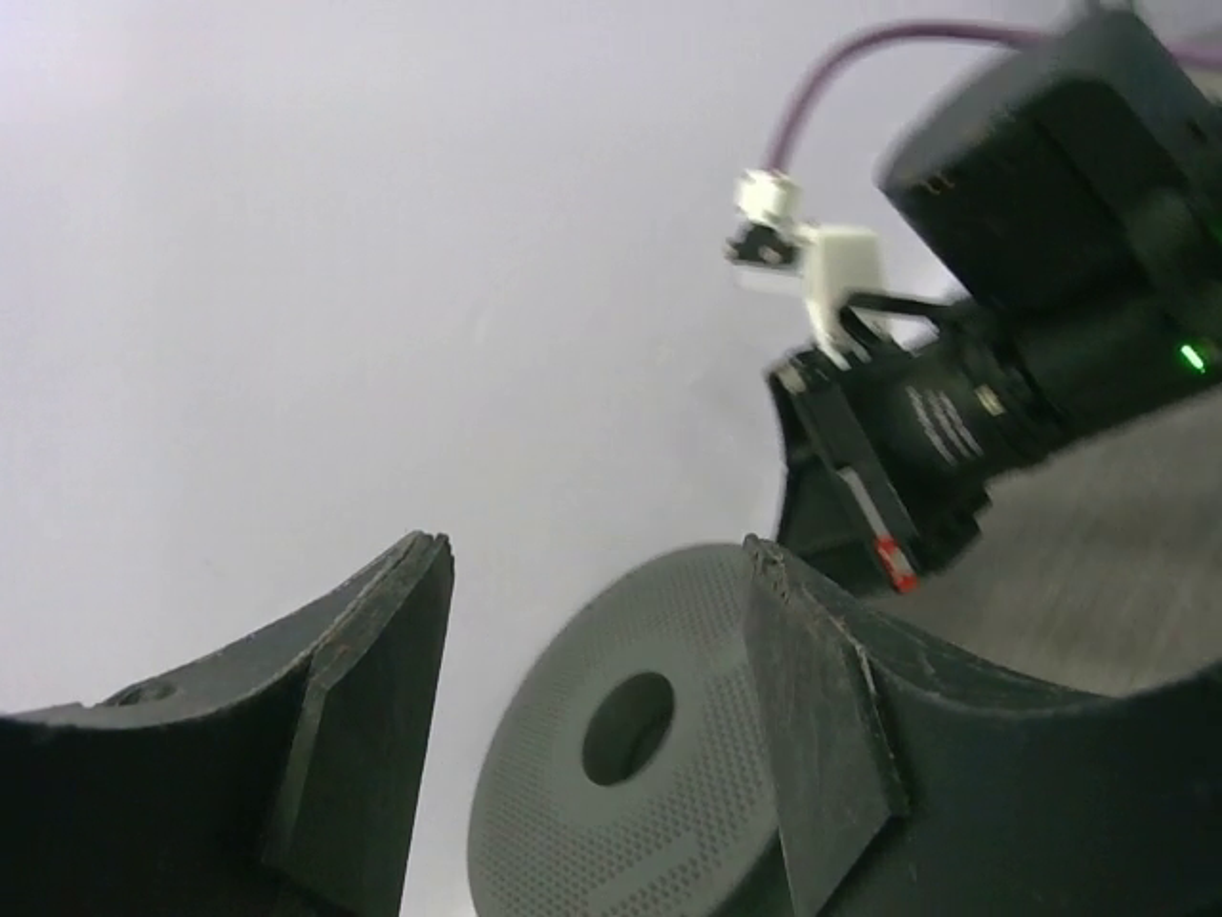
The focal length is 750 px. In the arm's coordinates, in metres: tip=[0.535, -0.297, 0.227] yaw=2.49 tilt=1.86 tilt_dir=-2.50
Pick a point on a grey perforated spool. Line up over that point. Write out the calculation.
Grey perforated spool: pixel (669, 841)
Spot straight below the gripper: (957, 879)
Gap right in the picture ≈ -0.092 m
Gap up in the picture ≈ 0.054 m
Picture right, in the arm's axes = (cos(yaw), sin(yaw)) = (cos(2.49), sin(2.49)) = (-0.795, 0.606)
Picture up, in the arm's axes = (-sin(yaw), cos(yaw)) = (-0.606, -0.795)
Move = gap right · picture right + gap up · picture up = -0.092 · (-0.795, 0.606) + 0.054 · (-0.606, -0.795) = (0.040, -0.099) m
Goal = tip + move = (0.535, -0.297) + (0.040, -0.099) = (0.575, -0.396) m
Length of the move = √(0.040² + (-0.099)²) = 0.107 m
Already lined up (within 0.02 m)? 0.107 ≥ 0.02, so no
